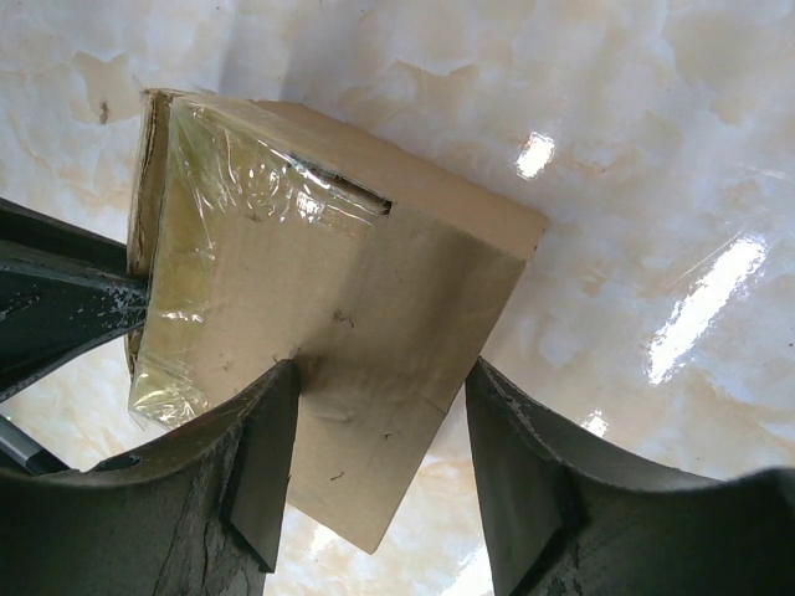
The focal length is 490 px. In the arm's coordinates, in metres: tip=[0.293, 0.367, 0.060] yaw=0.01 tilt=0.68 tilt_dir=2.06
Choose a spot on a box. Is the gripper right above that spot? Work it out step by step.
Box: pixel (293, 236)
Where the gripper would land: (385, 368)
Error right in the image ≈ -0.021 m
Error up in the image ≈ 0.041 m
Image right, in the arm's axes = (cos(yaw), sin(yaw)) = (cos(0.01), sin(0.01)) = (1.000, 0.010)
Image up, in the arm's axes = (-sin(yaw), cos(yaw)) = (-0.010, 1.000)
Move = error right · image right + error up · image up = -0.021 · (1.000, 0.010) + 0.041 · (-0.010, 1.000) = (-0.021, 0.041) m
Target = tip + move = (0.293, 0.367) + (-0.021, 0.041) = (0.272, 0.408) m
Length of the move = √((-0.021)² + 0.041²) = 0.046 m
Lined up (within 0.02 m)? 0.046 ≥ 0.02, so no
